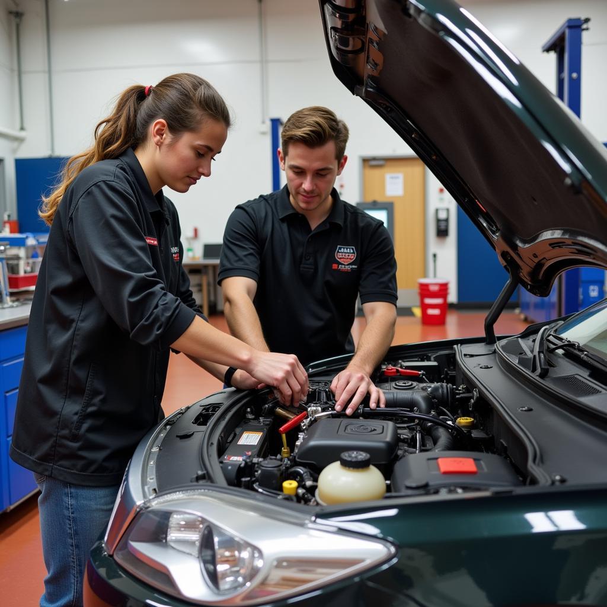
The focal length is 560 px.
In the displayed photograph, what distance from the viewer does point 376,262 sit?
2.09 metres

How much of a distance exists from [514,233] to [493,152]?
30cm

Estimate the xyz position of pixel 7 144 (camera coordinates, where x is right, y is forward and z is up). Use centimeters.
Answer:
(-442, 839, 237)

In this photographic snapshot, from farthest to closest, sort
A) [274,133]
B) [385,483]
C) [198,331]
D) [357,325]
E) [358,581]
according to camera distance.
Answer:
[357,325], [274,133], [198,331], [385,483], [358,581]

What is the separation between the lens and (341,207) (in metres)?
2.09

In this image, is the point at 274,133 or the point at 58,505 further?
the point at 274,133

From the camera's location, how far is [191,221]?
8.42m

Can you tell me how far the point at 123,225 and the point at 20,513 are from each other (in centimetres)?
207

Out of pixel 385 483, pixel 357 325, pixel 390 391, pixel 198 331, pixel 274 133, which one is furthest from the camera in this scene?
pixel 357 325

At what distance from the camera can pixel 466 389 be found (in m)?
1.60

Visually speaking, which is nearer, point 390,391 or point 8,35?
point 390,391

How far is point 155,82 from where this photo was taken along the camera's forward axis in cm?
817

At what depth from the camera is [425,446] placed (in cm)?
126

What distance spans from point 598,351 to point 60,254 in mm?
1311

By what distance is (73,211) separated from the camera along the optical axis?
120 centimetres

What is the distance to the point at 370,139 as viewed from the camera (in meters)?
8.14

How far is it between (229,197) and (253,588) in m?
7.88

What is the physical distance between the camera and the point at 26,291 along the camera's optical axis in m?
3.25

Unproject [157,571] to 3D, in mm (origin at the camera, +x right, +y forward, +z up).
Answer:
(-228, 877, -419)

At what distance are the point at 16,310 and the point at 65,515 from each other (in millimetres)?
1725

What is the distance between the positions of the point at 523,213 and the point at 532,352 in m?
0.50

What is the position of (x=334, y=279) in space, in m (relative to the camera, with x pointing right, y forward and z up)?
(0.11, 2.03, 0.09)
